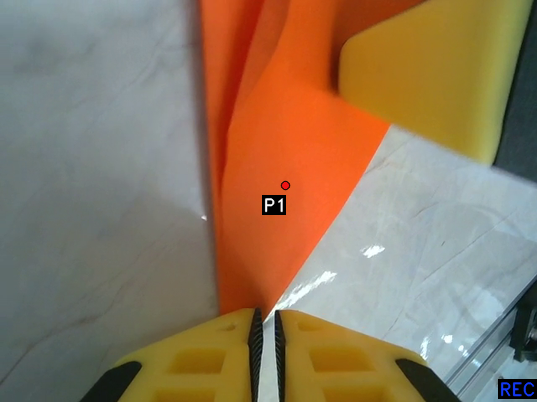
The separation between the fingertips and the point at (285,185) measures 4.0 centimeters.
